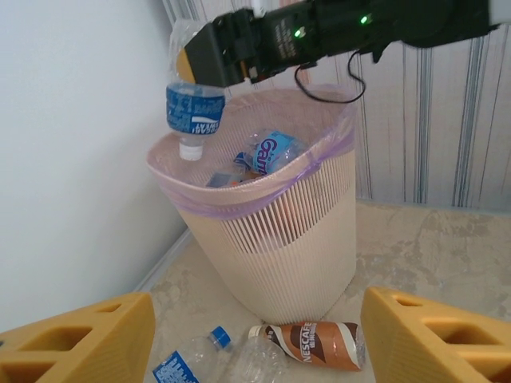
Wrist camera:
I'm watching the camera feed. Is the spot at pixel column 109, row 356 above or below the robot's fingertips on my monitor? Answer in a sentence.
The spot at pixel column 109, row 356 appears below the robot's fingertips in the image.
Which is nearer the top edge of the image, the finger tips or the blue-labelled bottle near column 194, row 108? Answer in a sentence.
The blue-labelled bottle near column 194, row 108 is closer to the top edge than the finger tips.
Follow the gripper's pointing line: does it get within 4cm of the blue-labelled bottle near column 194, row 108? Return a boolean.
False
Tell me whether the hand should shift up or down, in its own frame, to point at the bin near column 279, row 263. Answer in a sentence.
It's down in the gripper's frame.
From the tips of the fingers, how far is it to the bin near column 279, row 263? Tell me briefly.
About 29.2cm from the bin near column 279, row 263.
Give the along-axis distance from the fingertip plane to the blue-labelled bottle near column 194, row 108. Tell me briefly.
29.0cm more.
